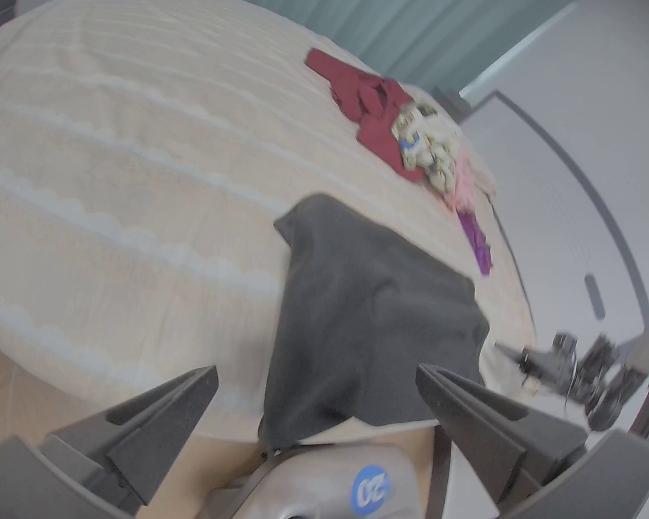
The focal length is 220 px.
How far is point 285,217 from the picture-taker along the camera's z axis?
18.4 centimetres

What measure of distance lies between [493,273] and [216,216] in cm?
64.7

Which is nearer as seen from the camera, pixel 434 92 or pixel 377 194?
pixel 377 194

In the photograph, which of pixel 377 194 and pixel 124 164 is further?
pixel 377 194

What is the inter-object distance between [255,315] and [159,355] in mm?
64

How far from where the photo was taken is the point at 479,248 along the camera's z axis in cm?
45.6

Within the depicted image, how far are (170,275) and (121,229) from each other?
47 millimetres

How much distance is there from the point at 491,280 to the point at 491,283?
0.53 inches

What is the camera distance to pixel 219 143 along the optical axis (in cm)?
17.9

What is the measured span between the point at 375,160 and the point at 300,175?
0.173m

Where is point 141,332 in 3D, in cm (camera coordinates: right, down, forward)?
(-10.2, 4.1, 9.4)

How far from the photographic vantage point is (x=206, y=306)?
0.121 meters

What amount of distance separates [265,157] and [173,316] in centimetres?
17.1

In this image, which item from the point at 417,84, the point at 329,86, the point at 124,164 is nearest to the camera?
the point at 124,164

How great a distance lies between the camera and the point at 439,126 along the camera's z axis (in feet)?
1.227

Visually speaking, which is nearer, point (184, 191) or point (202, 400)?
point (202, 400)

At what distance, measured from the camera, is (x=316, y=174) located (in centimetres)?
23.6

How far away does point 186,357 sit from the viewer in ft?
0.340

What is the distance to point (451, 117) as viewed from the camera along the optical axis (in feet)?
3.872

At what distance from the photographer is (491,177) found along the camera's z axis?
815mm

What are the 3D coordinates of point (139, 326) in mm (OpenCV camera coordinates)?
(-103, 37, 94)

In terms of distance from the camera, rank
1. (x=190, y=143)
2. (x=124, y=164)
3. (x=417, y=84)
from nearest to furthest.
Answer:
(x=124, y=164)
(x=190, y=143)
(x=417, y=84)

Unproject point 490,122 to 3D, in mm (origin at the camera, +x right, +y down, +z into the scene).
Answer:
(937, -771, 917)
